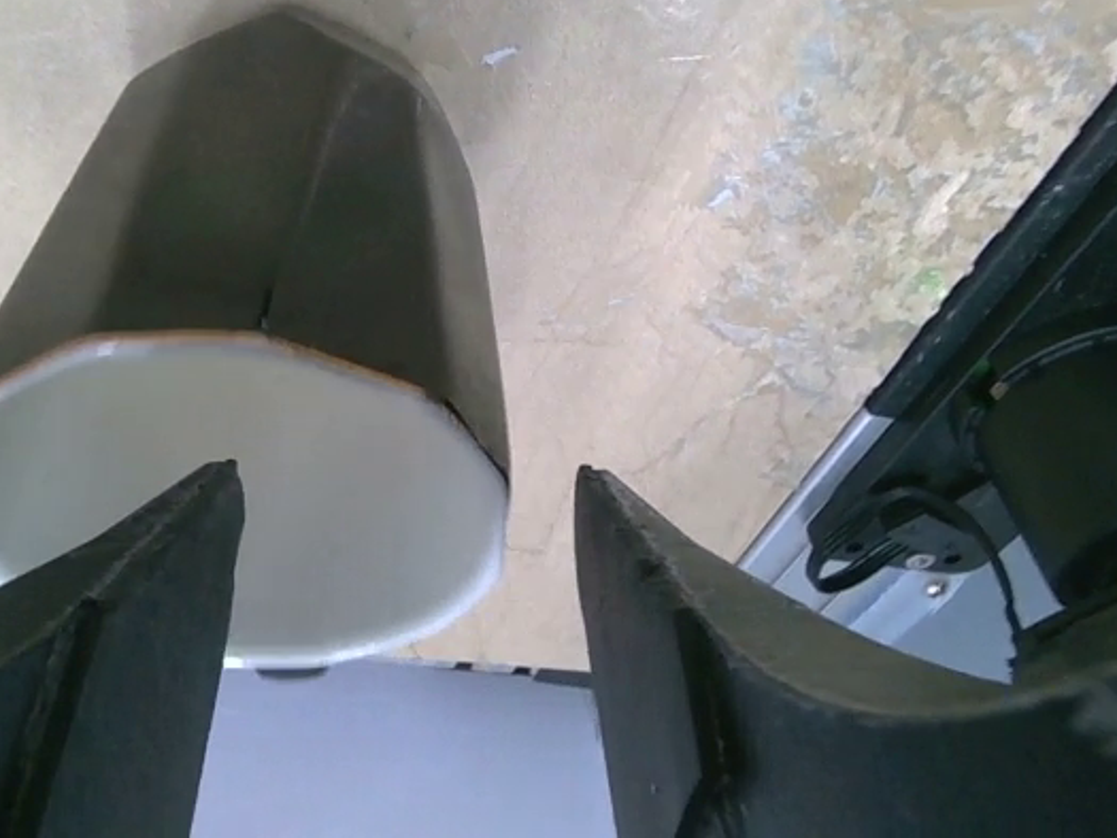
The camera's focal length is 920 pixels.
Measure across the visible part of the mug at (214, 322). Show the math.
True size ~ 7.2 cm
Endpoints: (26, 261), (503, 416)
Apparent size = sqrt((503 - 26)**2 + (416 - 261)**2) = 502 px
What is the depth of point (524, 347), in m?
0.267
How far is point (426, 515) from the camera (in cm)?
13.5
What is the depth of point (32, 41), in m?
0.197
